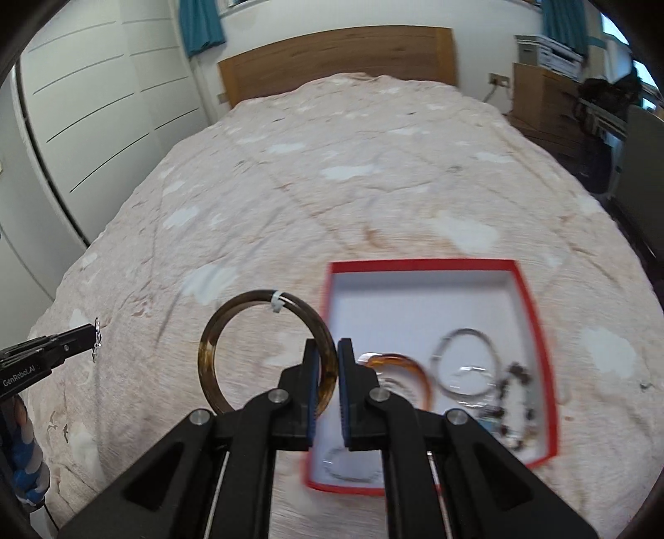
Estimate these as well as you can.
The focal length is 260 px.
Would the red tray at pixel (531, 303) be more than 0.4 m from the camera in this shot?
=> Nope
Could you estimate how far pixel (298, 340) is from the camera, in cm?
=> Its depth is about 24.3 cm.
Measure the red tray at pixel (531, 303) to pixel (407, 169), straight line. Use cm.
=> Around 36.5 cm.
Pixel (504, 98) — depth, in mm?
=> Maybe 1088 mm.
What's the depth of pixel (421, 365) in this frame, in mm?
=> It's roughly 199 mm from the lens.
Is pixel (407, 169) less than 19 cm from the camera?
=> Nope
